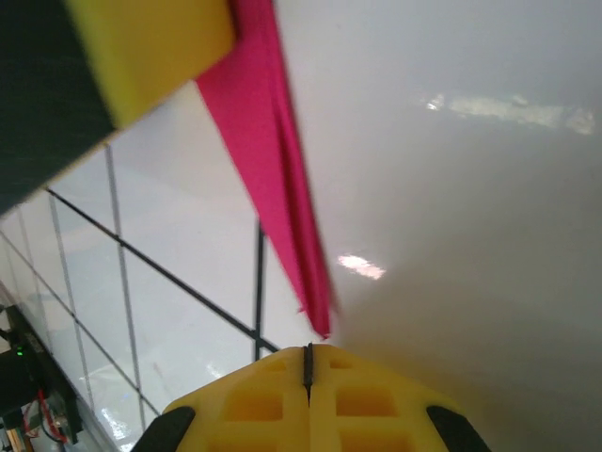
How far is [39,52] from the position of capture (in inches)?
2.43

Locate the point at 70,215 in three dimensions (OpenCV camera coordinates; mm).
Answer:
(-141, -9, 225)

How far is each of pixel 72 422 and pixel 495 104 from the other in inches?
17.67

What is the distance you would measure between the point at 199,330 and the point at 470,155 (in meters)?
0.122

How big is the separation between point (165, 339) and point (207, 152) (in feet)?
0.337

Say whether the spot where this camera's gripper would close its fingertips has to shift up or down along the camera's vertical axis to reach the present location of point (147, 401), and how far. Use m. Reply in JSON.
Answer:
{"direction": "down", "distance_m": 0.066}

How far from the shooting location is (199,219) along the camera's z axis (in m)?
0.129

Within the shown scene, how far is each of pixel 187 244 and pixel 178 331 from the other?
0.159ft

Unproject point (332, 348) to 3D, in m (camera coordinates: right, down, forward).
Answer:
(0.007, 0.027, 0.086)

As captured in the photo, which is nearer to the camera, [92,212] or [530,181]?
[530,181]

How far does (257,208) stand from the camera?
0.100 m

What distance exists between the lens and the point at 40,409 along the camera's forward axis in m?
0.402

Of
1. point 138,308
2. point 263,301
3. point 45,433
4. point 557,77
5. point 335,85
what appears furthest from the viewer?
point 45,433

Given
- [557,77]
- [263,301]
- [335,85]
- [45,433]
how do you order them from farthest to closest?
[45,433]
[263,301]
[335,85]
[557,77]

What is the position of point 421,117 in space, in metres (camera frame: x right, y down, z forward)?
(0.023, -0.021, 0.069)

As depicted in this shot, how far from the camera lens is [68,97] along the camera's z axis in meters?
0.066

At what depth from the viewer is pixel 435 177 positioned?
0.231 ft

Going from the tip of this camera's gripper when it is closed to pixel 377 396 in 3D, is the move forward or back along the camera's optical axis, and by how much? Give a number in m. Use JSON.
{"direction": "back", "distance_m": 0.022}

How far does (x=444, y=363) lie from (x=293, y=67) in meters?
0.074

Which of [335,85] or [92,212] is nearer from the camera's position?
[335,85]

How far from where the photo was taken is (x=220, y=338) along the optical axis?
13.9 centimetres

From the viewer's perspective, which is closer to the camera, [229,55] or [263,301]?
[229,55]

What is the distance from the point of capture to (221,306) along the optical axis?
0.437ft

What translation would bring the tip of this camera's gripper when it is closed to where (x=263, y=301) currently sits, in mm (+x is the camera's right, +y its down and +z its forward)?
(-14, -12, 23)

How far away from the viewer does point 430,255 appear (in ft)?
0.247

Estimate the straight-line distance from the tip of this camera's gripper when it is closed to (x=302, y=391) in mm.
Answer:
25

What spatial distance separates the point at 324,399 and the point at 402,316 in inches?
1.09
